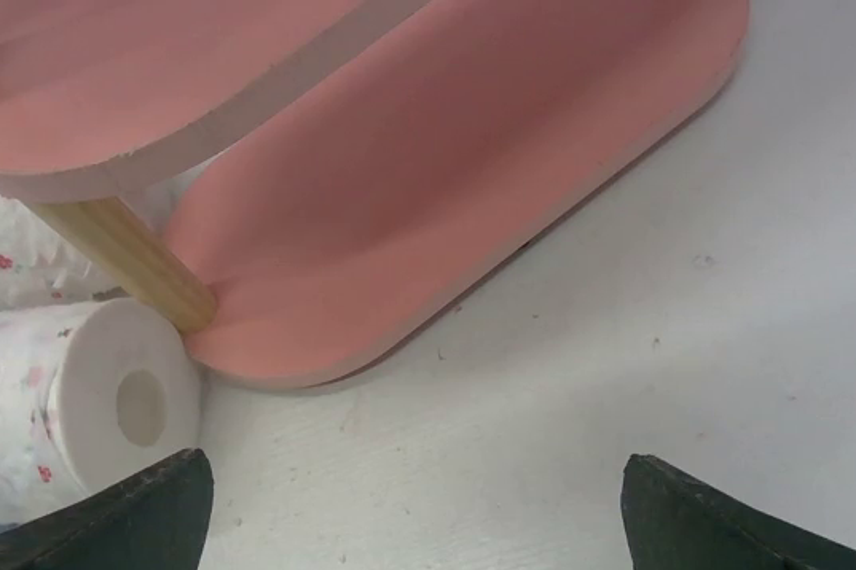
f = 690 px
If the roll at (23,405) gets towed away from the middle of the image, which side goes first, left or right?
left
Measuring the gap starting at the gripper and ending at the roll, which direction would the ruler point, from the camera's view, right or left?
left
